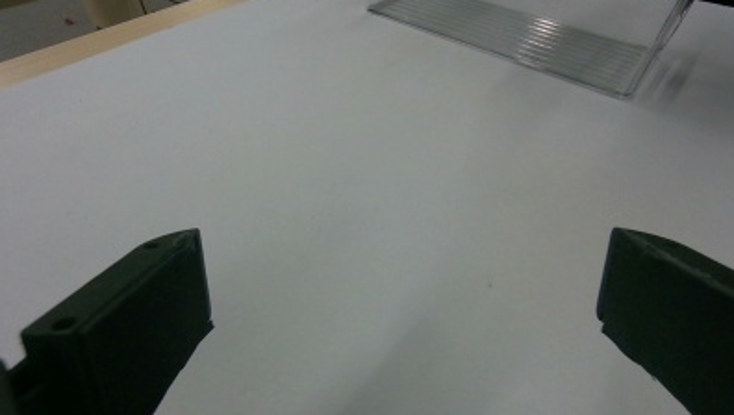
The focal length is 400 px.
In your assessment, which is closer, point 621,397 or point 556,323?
point 621,397

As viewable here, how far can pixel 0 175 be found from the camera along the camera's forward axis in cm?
23.1

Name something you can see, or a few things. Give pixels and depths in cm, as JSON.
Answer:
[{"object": "tray", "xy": [523, 37], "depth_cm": 36.5}]

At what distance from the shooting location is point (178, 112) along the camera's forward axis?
0.915 feet

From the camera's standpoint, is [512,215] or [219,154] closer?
[512,215]

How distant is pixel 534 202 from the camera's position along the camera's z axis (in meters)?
0.23

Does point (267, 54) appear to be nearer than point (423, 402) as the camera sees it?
No

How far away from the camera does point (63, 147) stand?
9.84 inches

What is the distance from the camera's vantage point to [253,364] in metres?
0.17

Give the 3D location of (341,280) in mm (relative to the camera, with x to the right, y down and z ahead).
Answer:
(-12, 35, 193)

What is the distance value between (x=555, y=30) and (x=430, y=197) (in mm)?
258

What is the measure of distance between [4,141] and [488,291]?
30.0 cm

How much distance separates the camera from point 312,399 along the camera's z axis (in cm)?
15.6

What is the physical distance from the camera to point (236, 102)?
0.945 ft

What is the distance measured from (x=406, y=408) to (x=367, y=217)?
9.9cm

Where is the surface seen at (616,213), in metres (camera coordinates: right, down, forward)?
(0.142, 0.004, 0.226)

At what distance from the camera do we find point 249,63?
12.79 inches

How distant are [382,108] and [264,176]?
103mm
